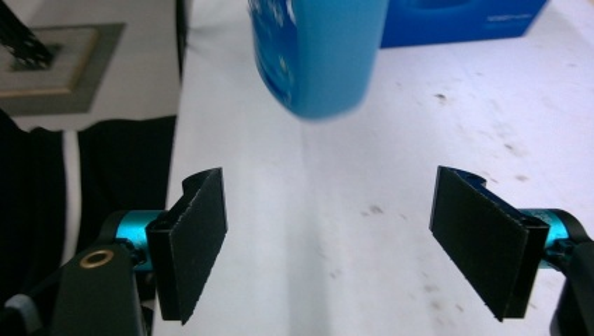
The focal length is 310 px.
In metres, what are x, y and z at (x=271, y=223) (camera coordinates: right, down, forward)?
(-0.019, 0.042, 0.231)

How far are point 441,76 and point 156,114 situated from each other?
1245mm

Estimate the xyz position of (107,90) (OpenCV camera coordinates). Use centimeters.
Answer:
(-88.0, -35.9, 140.6)

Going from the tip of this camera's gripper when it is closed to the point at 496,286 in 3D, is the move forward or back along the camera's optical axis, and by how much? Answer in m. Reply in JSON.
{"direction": "back", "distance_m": 0.040}

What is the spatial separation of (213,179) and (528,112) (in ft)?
1.026

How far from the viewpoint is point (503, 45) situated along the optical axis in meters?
0.337

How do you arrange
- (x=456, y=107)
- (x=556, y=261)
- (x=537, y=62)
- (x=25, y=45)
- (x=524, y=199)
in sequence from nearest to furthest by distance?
(x=556, y=261), (x=524, y=199), (x=456, y=107), (x=537, y=62), (x=25, y=45)

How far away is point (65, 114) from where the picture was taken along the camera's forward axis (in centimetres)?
132.8

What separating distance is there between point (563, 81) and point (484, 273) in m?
0.337

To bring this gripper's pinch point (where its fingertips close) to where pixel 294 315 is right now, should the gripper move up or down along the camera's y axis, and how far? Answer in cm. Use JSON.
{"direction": "down", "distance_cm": 8.9}

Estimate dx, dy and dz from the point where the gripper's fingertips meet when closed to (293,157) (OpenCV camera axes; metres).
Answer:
(-0.011, -0.015, 0.151)

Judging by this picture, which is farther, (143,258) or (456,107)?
(456,107)

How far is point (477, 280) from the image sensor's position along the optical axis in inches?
3.14

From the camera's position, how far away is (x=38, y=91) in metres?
1.417

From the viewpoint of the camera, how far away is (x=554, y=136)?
26.7cm

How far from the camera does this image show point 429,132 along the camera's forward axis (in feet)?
0.899

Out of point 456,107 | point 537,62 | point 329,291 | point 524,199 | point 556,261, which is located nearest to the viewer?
point 556,261

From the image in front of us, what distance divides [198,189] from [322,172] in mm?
176

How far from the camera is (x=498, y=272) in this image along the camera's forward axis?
72mm

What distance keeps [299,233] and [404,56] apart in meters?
0.231

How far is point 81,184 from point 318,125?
289 mm

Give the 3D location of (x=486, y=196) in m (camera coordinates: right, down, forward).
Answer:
(0.049, 0.007, 0.078)

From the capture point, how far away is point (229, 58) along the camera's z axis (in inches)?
13.41

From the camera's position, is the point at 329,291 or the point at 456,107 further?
the point at 456,107

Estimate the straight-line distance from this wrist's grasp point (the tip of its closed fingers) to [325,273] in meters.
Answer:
0.118

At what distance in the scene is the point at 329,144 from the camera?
27.0cm
